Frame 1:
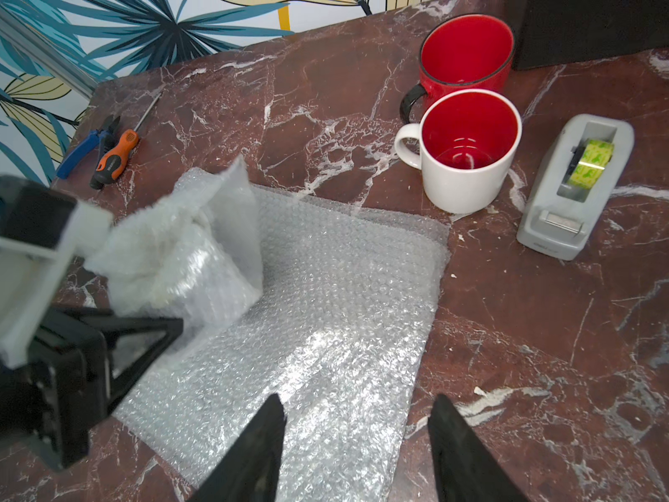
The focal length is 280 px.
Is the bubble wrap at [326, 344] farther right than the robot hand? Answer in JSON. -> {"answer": false}
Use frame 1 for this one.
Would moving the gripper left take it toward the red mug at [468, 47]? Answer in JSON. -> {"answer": false}
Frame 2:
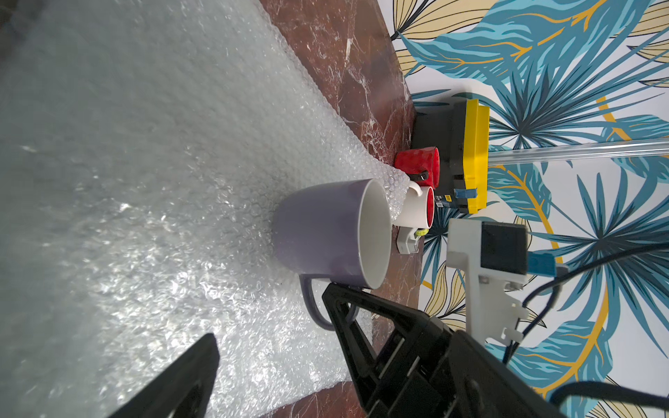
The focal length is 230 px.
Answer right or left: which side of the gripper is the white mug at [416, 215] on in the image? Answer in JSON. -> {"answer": "right"}
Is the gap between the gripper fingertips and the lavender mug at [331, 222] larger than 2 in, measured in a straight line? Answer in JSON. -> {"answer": true}
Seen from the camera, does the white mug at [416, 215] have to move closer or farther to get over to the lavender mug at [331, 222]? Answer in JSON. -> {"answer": "closer"}
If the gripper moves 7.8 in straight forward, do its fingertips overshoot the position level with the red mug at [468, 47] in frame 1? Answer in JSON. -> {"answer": false}
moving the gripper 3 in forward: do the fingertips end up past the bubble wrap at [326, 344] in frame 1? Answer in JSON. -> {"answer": false}
